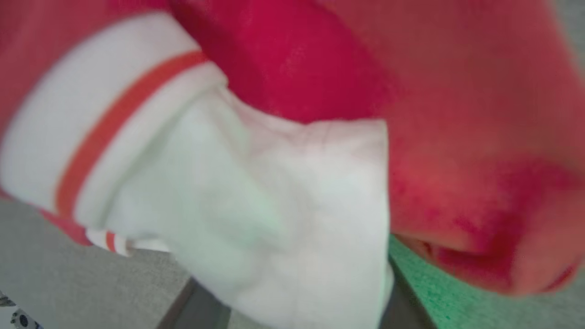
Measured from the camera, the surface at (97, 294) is 0.094 m away.
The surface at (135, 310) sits 0.090 m from the camera.
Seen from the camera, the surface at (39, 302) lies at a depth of 0.105 m.
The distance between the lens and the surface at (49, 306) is 0.103 m.
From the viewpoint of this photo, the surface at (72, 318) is 0.100 m away.
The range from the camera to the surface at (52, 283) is 0.103 m.
